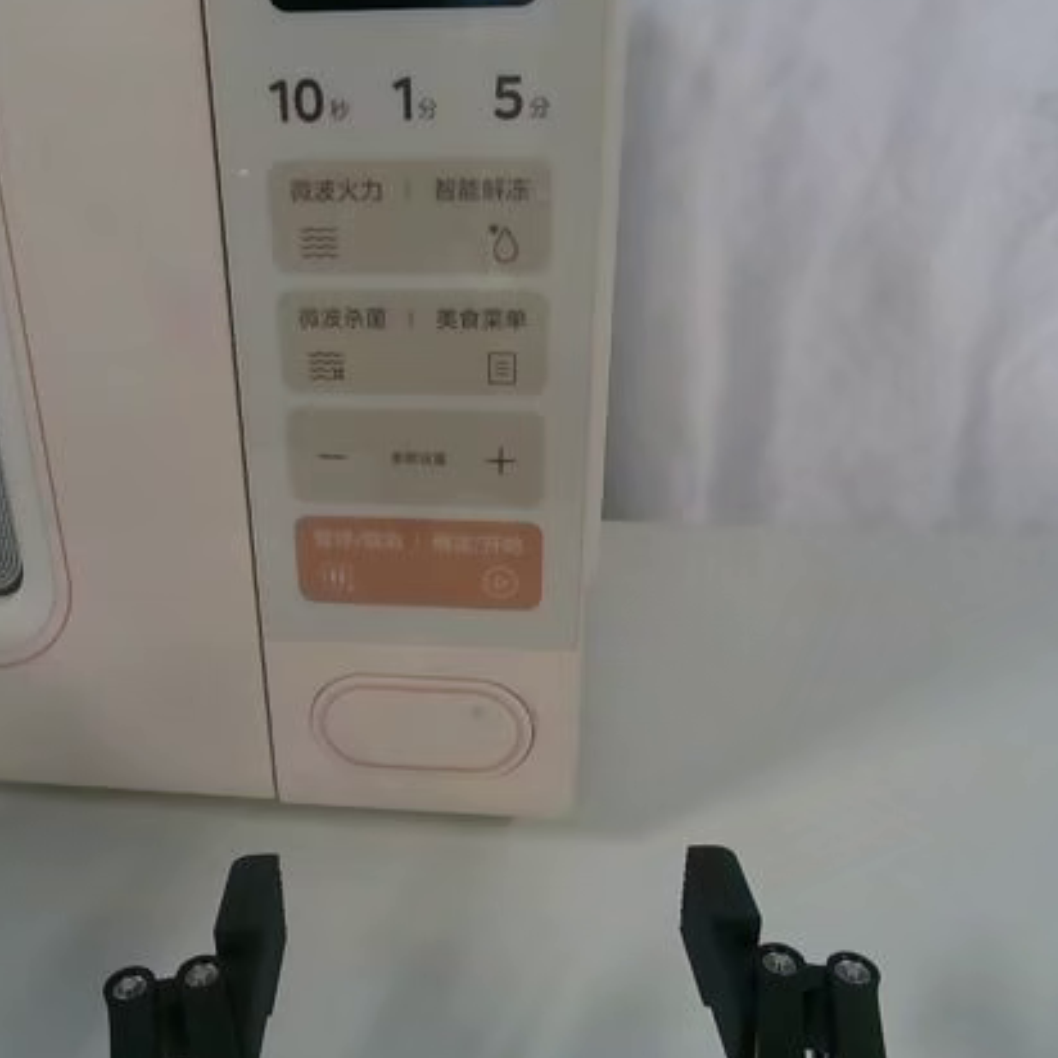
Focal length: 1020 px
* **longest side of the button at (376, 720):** 0.056 meters
